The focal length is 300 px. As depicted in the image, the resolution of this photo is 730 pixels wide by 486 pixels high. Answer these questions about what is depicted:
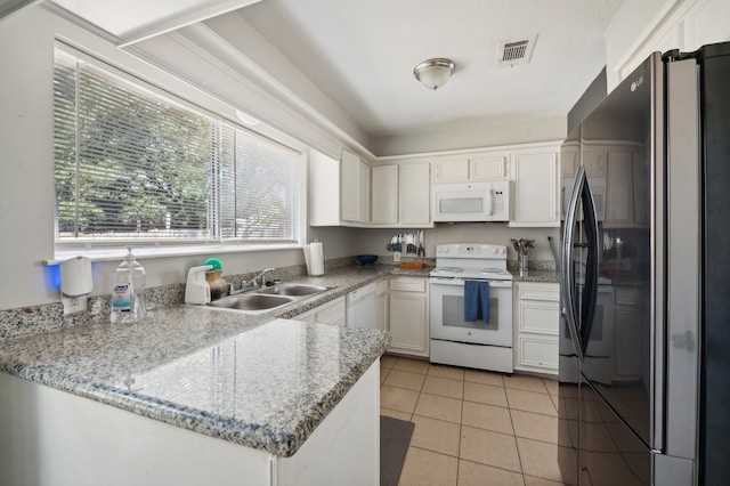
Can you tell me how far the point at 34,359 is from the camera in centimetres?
80

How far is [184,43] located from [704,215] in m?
1.98

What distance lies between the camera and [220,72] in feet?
5.07

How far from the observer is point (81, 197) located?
1.26 m

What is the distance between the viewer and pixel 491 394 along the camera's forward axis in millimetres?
2432

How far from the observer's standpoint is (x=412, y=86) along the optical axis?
2.51 m

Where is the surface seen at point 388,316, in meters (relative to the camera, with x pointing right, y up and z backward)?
(0.25, -0.80, -3.19)

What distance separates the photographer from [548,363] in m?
2.67

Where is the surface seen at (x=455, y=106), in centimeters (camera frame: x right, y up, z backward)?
(90, 135, -293)

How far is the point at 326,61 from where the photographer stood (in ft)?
7.01

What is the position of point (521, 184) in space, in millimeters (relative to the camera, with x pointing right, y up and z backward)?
(1609, 603, -3029)

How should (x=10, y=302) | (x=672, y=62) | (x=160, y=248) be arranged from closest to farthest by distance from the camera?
(x=672, y=62), (x=10, y=302), (x=160, y=248)

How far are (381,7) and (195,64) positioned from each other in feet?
3.36

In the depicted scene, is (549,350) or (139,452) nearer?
(139,452)

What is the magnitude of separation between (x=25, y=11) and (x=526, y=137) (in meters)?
3.74

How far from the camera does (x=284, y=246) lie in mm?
2508

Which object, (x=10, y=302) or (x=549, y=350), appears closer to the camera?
(x=10, y=302)

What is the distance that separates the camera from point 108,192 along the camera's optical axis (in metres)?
1.36

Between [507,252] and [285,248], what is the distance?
238cm

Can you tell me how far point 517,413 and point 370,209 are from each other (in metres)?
2.44

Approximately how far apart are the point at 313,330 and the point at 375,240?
2852 mm

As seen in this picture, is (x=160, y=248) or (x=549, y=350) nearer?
(x=160, y=248)

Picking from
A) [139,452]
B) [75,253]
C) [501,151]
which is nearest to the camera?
[139,452]
